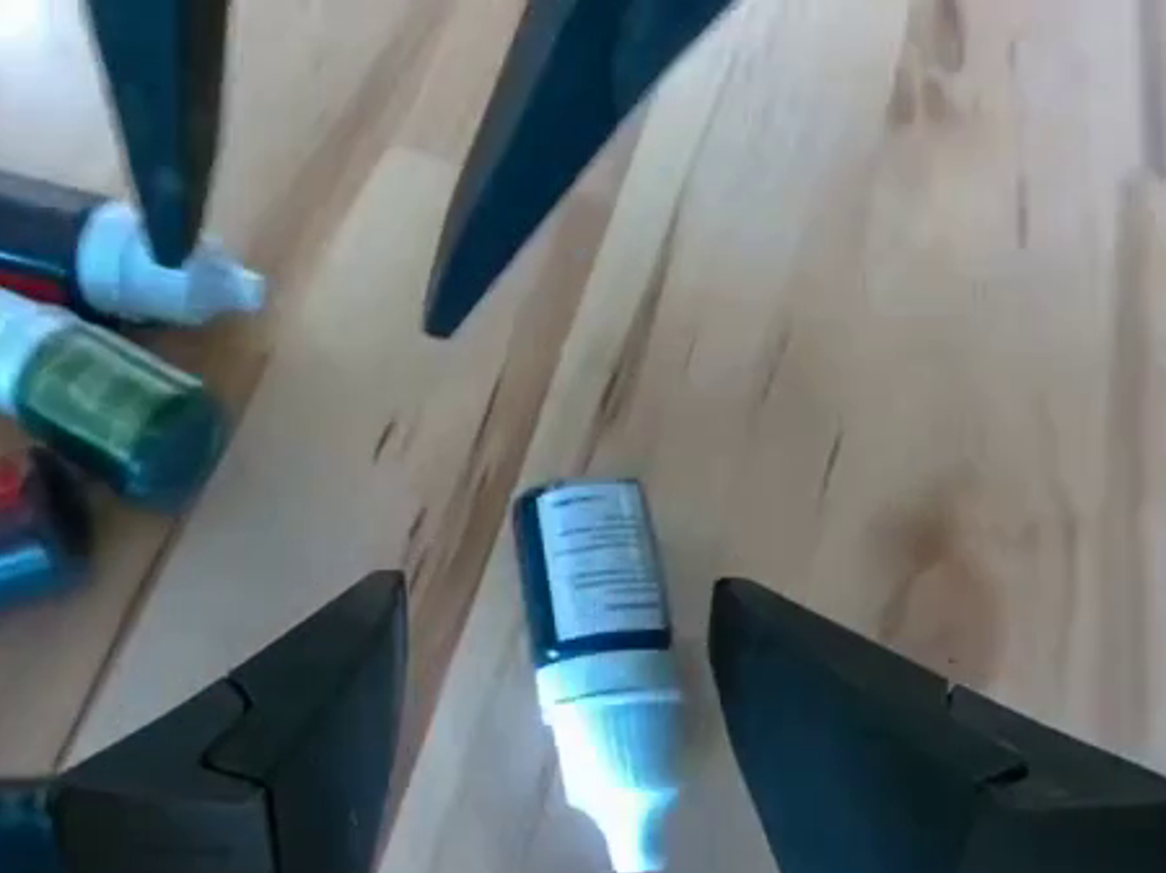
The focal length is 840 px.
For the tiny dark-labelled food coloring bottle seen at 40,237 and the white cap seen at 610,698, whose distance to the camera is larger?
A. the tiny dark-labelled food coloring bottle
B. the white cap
A
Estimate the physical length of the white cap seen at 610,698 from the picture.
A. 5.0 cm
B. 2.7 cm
B
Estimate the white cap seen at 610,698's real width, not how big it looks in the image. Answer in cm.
1.5 cm
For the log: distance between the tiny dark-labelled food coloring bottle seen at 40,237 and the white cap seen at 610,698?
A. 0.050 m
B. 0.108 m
B
